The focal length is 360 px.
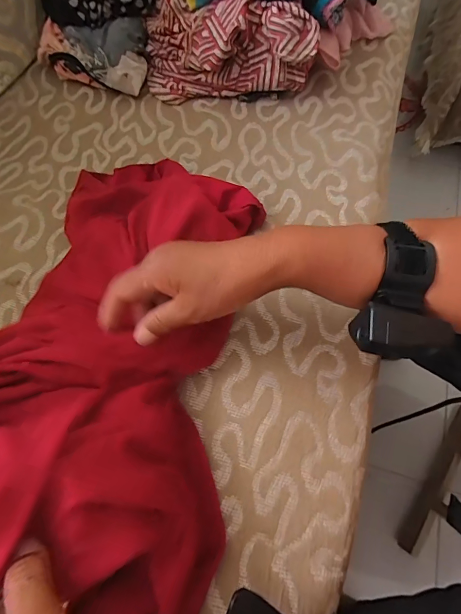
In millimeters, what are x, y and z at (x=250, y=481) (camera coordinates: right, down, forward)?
(18, 144, 310)

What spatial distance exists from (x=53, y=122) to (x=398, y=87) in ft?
1.615

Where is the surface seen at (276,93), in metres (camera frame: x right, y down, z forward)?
(0.062, -0.286, 0.455)

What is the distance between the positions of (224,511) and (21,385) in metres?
0.185

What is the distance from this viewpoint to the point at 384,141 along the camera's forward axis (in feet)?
1.481

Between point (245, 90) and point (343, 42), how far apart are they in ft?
0.462

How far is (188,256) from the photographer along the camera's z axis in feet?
0.855

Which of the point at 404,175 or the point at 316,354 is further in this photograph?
the point at 404,175

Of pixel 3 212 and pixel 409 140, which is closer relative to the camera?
pixel 3 212

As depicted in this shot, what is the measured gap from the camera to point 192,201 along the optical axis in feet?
1.197

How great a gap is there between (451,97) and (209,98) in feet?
1.872

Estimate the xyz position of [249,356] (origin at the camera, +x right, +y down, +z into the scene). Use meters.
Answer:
(0.020, 0.046, 0.346)

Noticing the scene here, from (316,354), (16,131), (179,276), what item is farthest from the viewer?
(16,131)

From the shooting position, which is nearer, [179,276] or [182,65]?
[179,276]

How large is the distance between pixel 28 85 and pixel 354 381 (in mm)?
593

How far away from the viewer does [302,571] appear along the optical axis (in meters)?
0.294

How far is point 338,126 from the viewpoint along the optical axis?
45.2cm

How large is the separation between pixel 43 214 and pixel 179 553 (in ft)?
1.222

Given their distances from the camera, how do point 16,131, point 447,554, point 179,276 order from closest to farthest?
1. point 179,276
2. point 16,131
3. point 447,554

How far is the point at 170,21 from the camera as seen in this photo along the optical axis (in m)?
0.449

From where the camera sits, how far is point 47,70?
1.666 ft

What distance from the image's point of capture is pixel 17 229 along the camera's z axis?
0.416 metres

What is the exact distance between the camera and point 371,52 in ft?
1.583
